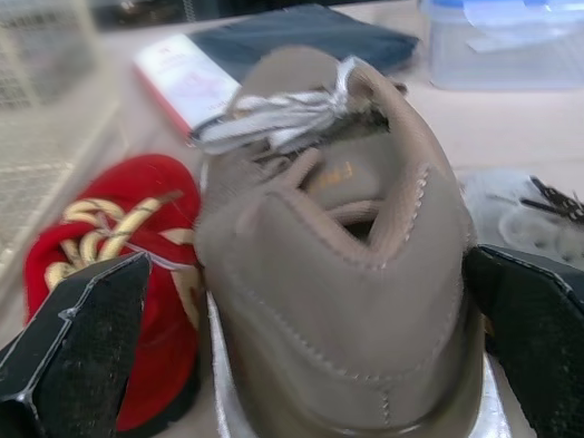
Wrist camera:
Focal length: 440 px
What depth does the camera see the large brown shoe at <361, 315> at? 0.076 m.
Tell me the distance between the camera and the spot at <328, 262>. 0.076 m.
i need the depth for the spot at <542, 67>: 0.313 m.
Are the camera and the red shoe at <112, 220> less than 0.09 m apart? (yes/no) No.
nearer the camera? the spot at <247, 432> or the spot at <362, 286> The spot at <362, 286>.
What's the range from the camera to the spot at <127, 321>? 0.083 m.
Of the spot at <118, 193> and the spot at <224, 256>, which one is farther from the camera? The spot at <118, 193>.
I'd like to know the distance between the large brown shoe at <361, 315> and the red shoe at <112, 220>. 0.136 m.
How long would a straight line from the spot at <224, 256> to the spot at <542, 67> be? 0.314 m.
